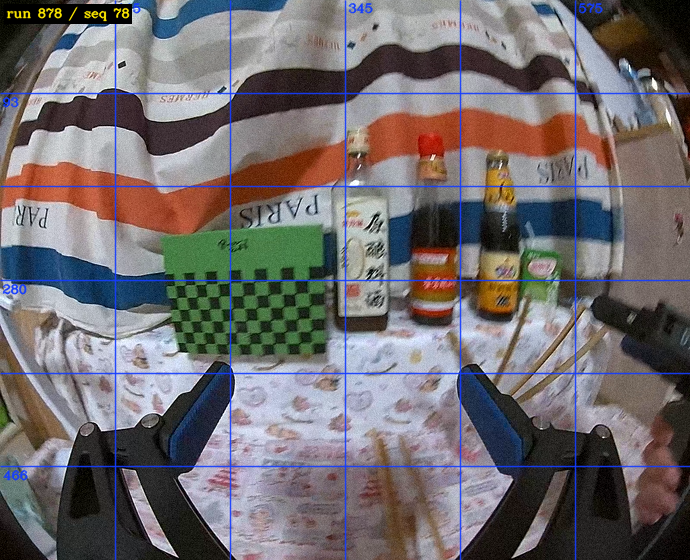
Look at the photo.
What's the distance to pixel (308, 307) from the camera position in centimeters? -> 25.7 centimeters from the camera.
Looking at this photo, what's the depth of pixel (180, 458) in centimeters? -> 5.6 centimeters from the camera.
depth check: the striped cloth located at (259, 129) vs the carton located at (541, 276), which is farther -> The carton sits farther back.
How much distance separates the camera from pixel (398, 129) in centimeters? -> Roughly 30.2 centimeters from the viewpoint.
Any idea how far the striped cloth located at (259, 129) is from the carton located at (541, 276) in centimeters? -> 44.7 centimeters or so.
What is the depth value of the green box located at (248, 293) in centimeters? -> Somewhere near 24.8 centimeters.
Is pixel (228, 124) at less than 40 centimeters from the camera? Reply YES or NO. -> YES
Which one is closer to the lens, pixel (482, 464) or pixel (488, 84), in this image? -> Going with pixel (482, 464).
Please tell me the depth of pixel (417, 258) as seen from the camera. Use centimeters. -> 32.7 centimeters, roughly.
